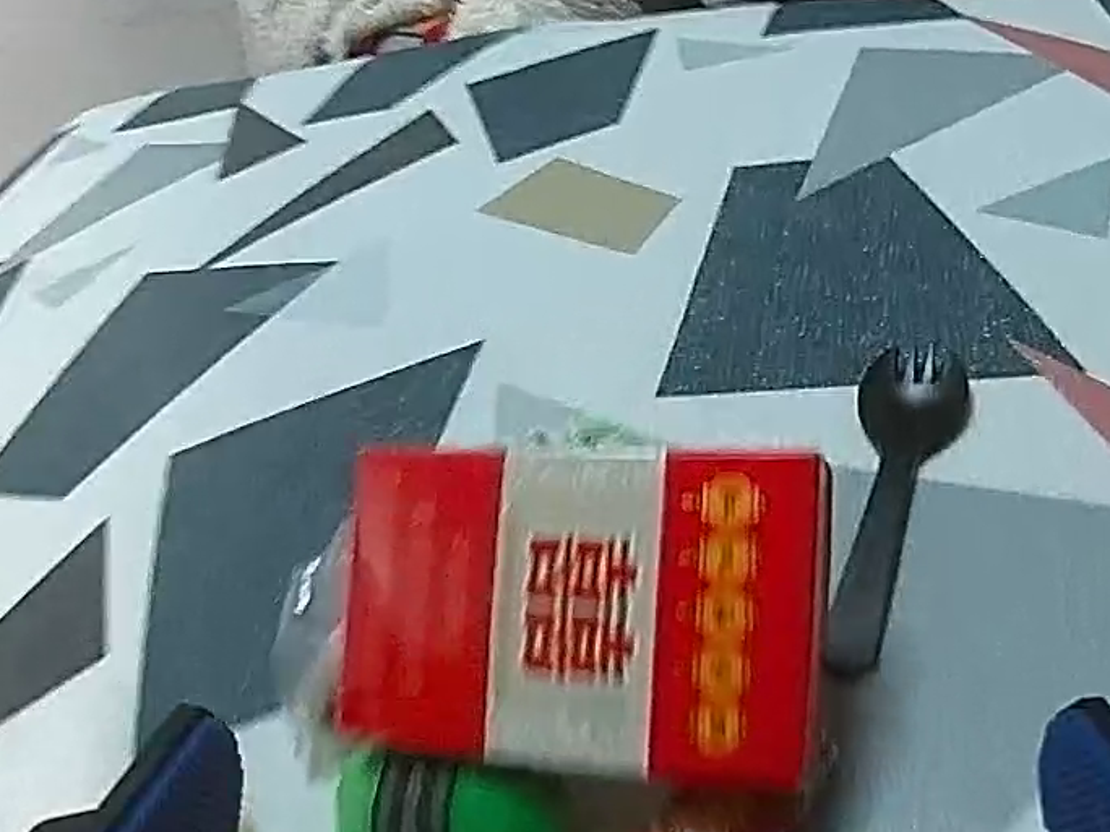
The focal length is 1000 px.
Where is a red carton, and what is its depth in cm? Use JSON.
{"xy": [539, 610], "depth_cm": 17.0}
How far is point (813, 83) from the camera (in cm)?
43.0
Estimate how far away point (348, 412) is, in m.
0.307
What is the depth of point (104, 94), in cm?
103.2
